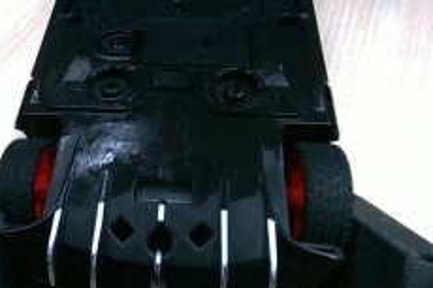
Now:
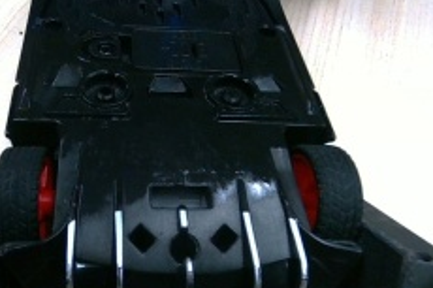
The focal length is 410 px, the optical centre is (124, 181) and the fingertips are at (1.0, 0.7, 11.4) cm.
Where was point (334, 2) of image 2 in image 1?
out of view
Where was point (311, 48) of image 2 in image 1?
[346, 40]
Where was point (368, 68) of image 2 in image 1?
[402, 62]
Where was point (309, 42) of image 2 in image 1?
[344, 34]
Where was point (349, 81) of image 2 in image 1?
[383, 74]
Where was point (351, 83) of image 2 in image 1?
[385, 76]
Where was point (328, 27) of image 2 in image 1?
[364, 20]
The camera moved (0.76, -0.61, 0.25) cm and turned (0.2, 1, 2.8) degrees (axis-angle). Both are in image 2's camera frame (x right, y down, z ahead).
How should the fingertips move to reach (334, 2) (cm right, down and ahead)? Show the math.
In image 1: out of view, so can't triangulate
Estimated depth ≈ 14.7 cm
Right of the camera = (x - centre x) * depth / focal length = (334 - 124) * 14.7 / 410 = 7.5 cm
Down from the camera = (y - centre y) * depth / focal length = (2 - 181) * 14.7 / 410 = -6.4 cm
Offset = (right, down, depth) - fingertips = (7.5, -6.4, 14.7) - (1.0, 0.7, 11.4) = (6.5, -7.1, 3.3) cm
Would closing now pinch that exact spot? no
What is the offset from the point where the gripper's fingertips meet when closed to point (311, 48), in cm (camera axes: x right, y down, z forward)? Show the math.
In image 1: (346, 40)
Lens distortion: small
With the camera's turn undone = (346, 40) rotated by (-0.2, -1, -2.8) degrees = (330, 32)
Parallax in x = 330 - 311 = 19 px
Pixels from centre = 330 - 124 = 206 px
Depth = (focal length * move right - pixels from centre * move ahead) / parallax = (410 * 0.76 - 206 * 0.25) / 19 = (311.6 - 51.5) / 19 = 260.1 / 19 = 13.7 cm
Right of the camera = (x - centre x) * depth / focal length = (311 - 124) * 13.7 / 410 = 6.2 cm
Down from the camera = (y - centre y) * depth / focal length = (48 - 181) * 13.7 / 410 = -4.4 cm
Offset = (right, down, depth) - fingertips = (6.2, -4.4, 13.7) - (1.0, 0.7, 11.4) = (5.2, -5.1, 2.3) cm
Would closing now pinch that exact spot? no
